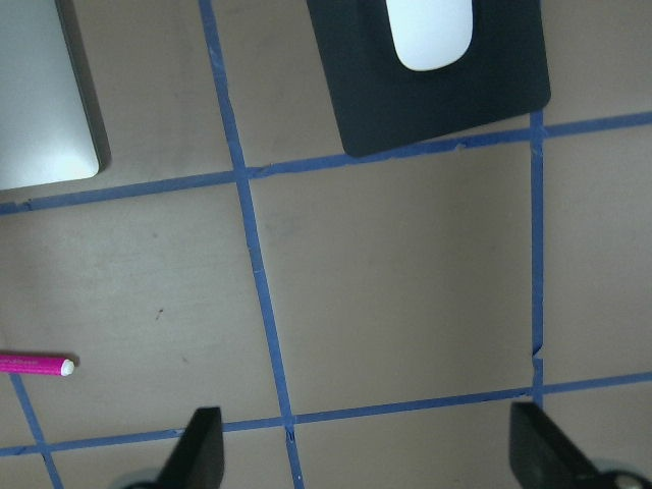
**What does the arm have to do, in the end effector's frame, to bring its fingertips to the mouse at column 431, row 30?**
62 mm to the right; 197 mm up; 200 mm forward.

